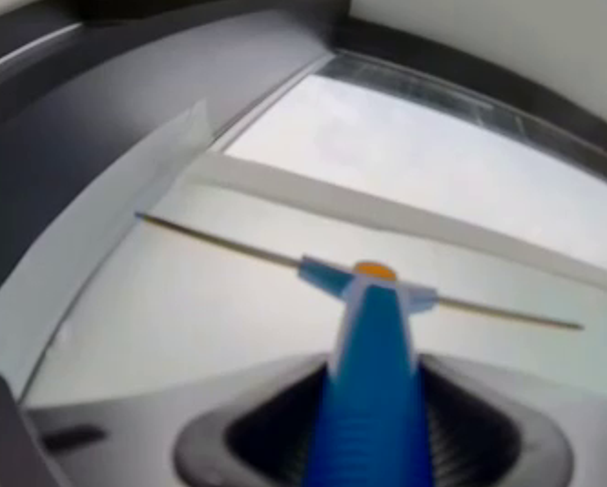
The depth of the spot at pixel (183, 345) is 16.6 centimeters.
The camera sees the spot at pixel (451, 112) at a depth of 45.9 centimeters.
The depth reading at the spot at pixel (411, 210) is 24.3 centimeters.
